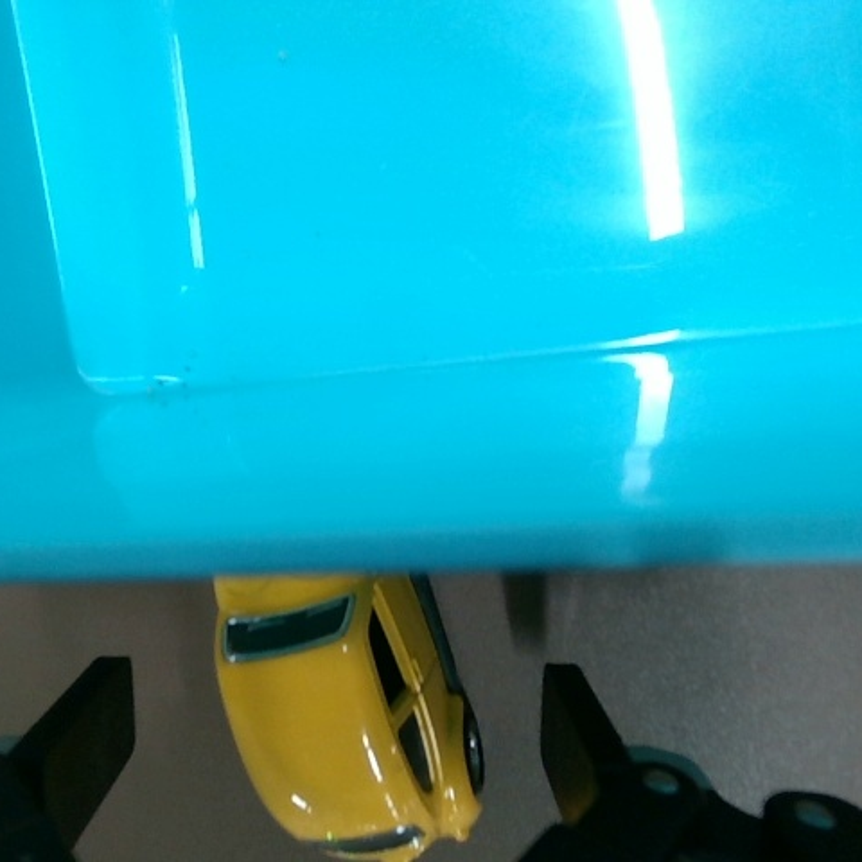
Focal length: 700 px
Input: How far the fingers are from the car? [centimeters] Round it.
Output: Around 3cm to the car.
